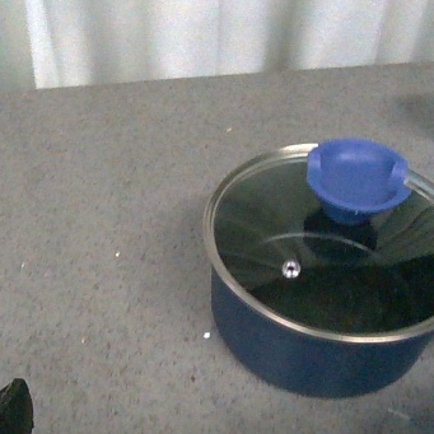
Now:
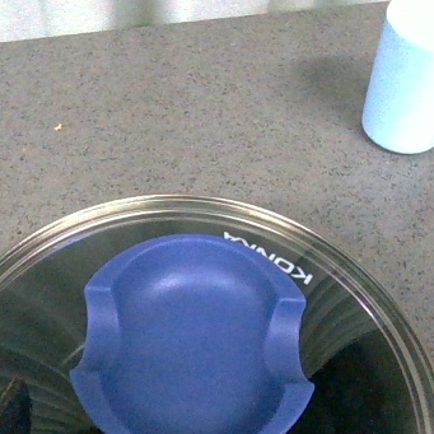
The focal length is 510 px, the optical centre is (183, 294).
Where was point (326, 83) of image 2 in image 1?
[417, 111]
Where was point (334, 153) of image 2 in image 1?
[421, 154]
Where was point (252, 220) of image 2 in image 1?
hidden
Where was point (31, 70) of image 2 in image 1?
[207, 95]
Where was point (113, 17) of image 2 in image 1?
[263, 64]
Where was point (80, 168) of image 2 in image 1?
[246, 154]
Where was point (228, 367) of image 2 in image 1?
[371, 188]
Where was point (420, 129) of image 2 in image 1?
out of view
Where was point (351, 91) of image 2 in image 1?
out of view
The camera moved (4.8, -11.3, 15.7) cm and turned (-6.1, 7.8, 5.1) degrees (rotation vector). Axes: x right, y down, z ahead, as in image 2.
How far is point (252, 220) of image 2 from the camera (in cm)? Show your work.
In image 1: hidden, so can't triangulate
Estimated depth ≈ 19.7 cm
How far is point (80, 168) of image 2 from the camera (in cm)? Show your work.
In image 1: (246, 154)
Lens distortion: small
Corrected for the turn = (246, 154) rotated by (6.1, -7.8, -5.1) degrees = (162, 93)
Disparity in x = 162 − 80 = 82 px
Pixels from centre = 162 − 183 = -21 px
Depth = (focal length × move right − pixels from centre × move ahead) ÷ disparity = (510 × 4.8 − (-21) × 15.7) ÷ 82 = (2448 − (-329.7)) ÷ 82 = 2777.7 ÷ 82 = 33.9 cm
